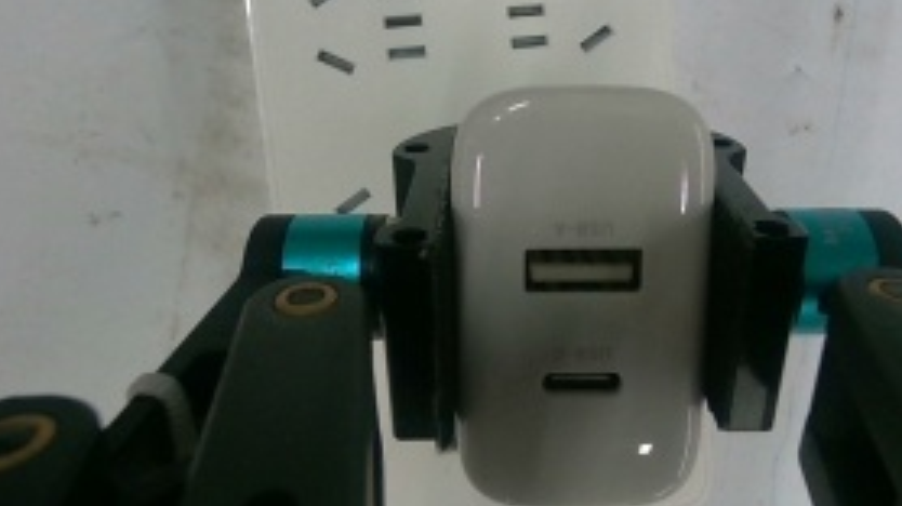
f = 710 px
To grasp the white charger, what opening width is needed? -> 32 mm.
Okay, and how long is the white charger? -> 58 mm.
